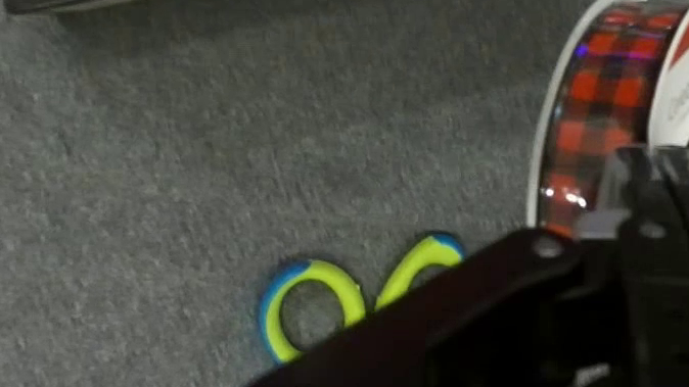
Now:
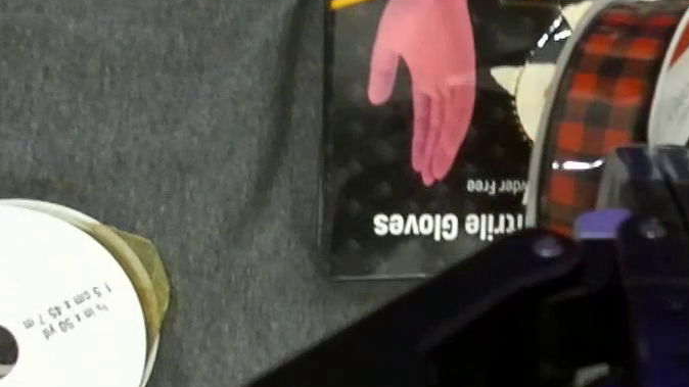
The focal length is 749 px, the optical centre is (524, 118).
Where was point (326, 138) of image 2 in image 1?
out of view
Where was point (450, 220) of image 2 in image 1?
out of view
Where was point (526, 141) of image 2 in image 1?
out of view
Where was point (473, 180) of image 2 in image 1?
out of view
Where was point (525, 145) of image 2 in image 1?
out of view
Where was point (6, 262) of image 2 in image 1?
out of view
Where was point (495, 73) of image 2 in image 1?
out of view
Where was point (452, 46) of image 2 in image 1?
out of view
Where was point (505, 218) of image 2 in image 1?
out of view
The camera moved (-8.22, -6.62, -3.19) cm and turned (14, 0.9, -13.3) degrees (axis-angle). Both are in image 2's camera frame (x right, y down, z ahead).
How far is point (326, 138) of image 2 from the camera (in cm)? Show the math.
In image 1: out of view, so can't triangulate
Depth by eye ≈ 25.8 cm
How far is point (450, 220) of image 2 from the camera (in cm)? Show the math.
In image 1: out of view, so can't triangulate
Depth by eye ≈ 26.3 cm
